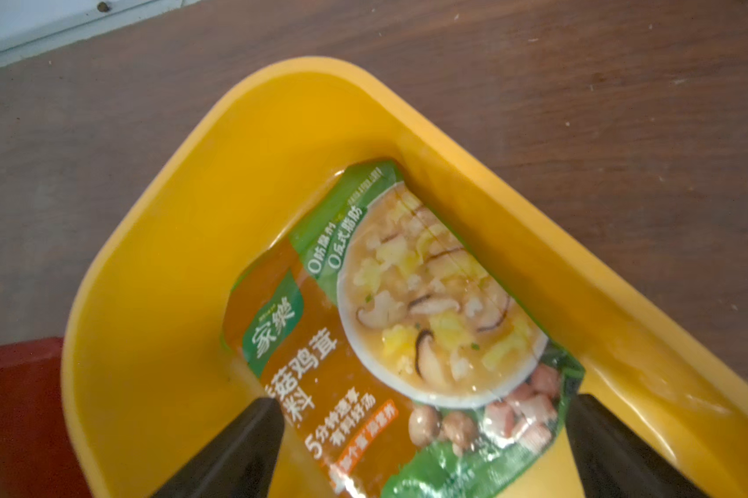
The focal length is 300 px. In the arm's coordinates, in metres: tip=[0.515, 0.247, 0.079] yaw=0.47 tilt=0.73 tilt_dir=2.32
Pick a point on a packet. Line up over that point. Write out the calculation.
Packet: at (417, 378)
Going straight down, the gripper lands at: (427, 380)
Error right in the image ≈ -0.004 m
Error up in the image ≈ 0.001 m
Image right, in the arm's axes = (cos(yaw), sin(yaw)) = (cos(0.47), sin(0.47)) = (0.892, 0.453)
Image up, in the arm's axes = (-sin(yaw), cos(yaw)) = (-0.453, 0.892)
Move = error right × image right + error up × image up = -0.004 × (0.892, 0.453) + 0.001 × (-0.453, 0.892) = (-0.004, -0.001) m
Goal = tip + move = (0.515, 0.247) + (-0.004, -0.001) = (0.511, 0.246) m
Distance to move = √((-0.004)² + (-0.001)²) = 0.004 m
Lined up to begin with (within 0.02 m)? 0.004 < 0.02, so yes
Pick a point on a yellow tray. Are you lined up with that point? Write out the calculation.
Yellow tray: at (155, 386)
Going straight down, the gripper lands at: (427, 380)
Error right in the image ≈ -0.122 m
Error up in the image ≈ -0.005 m
Image right, in the arm's axes = (cos(yaw), sin(yaw)) = (cos(0.47), sin(0.47)) = (0.892, 0.453)
Image up, in the arm's axes = (-sin(yaw), cos(yaw)) = (-0.453, 0.892)
Move = error right × image right + error up × image up = -0.122 × (0.892, 0.453) + (-0.005) × (-0.453, 0.892) = (-0.107, -0.060) m
Goal = tip + move = (0.515, 0.247) + (-0.107, -0.060) = (0.408, 0.187) m
Distance to move = √((-0.107)² + (-0.060)²) = 0.123 m
Lined up (within 0.02 m)? 0.123 ≥ 0.02, so no
